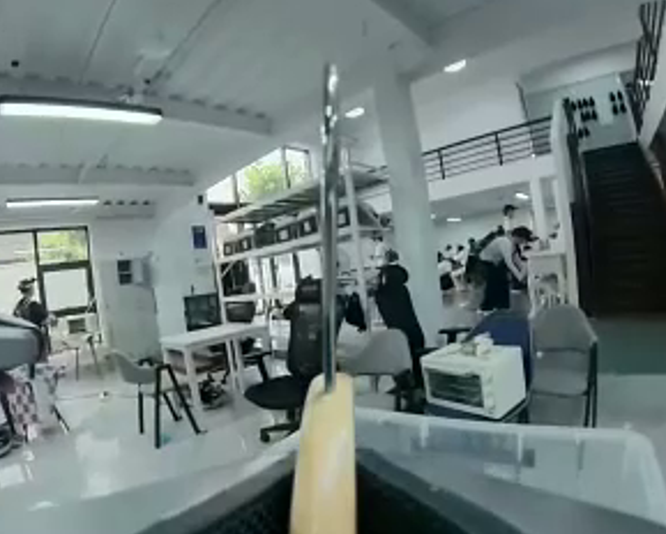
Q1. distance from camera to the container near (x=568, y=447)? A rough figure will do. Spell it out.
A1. thirty-three centimetres

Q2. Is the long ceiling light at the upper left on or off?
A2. On

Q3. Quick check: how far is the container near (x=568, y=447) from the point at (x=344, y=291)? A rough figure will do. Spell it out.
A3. two hundred thirteen centimetres

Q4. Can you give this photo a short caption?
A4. A bright, busy workshop-like room

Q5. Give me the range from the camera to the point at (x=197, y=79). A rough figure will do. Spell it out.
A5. two hundred fifty-seven centimetres

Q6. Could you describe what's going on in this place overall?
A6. This is a bright indoor space with white walls, a shiny floor, scattered chairs and tables, and a tall shelving rack near the middle. Several people are in the background, some of them gathered around tables under an upper level with a black railing. In the foreground, a metal rod with a pale yellowish handle stands up in front of a clear plastic bin.

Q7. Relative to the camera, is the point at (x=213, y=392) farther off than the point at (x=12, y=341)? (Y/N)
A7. Y

